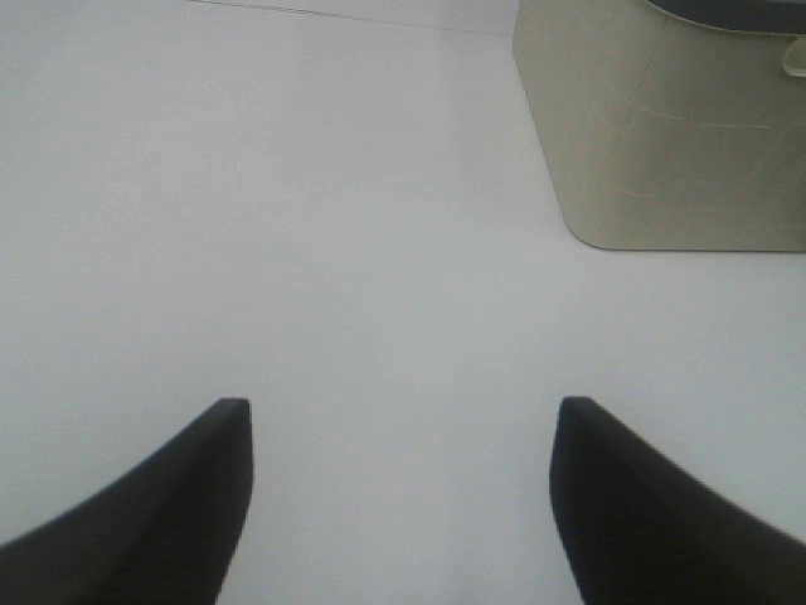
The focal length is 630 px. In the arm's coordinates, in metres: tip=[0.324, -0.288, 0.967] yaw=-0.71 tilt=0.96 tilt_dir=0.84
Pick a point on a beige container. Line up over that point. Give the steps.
Beige container: at (668, 140)
Where the gripper would land: below the picture
Offset right in the picture ≈ 0.168 m
Offset up in the picture ≈ 0.240 m
Picture right, in the arm's axes = (cos(yaw), sin(yaw)) = (cos(-0.71), sin(-0.71)) = (0.758, -0.652)
Picture up, in the arm's axes = (-sin(yaw), cos(yaw)) = (0.652, 0.758)
Move = offset right · picture right + offset up · picture up = 0.168 · (0.758, -0.652) + 0.240 · (0.652, 0.758) = (0.284, 0.072) m
Target = tip + move = (0.324, -0.288) + (0.284, 0.072) = (0.608, -0.216) m
Distance to move = √(0.284² + 0.072²) = 0.293 m
Lined up already (within 0.02 m)? 0.293 ≥ 0.02, so no
